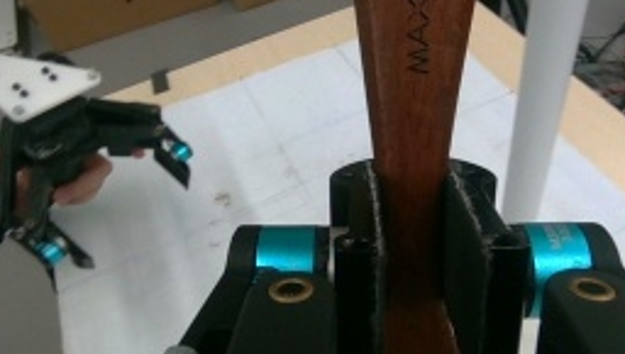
[request] How do the spot at pixel (223, 174) and the spot at pixel (196, 50) compare, which is closer to the camera?
[reply] the spot at pixel (223, 174)
[request] distance from camera to the spot at pixel (42, 84)? No need to be exact.
[reply] 38 cm
[request] farther from camera: the spot at pixel (194, 30) than the spot at pixel (40, 274)? True or false?
[reply] true
[request] Is the spot at pixel (1, 174) more distant from the camera than 80 cm? True or false?
[reply] false
[request] For this image, determine the depth of the spot at pixel (181, 91). No need to be exact.
[reply] 70 cm
[request] Can you measure the spot at pixel (223, 174) to the spot at pixel (40, 274)? No need to be exact.
[reply] 101 cm
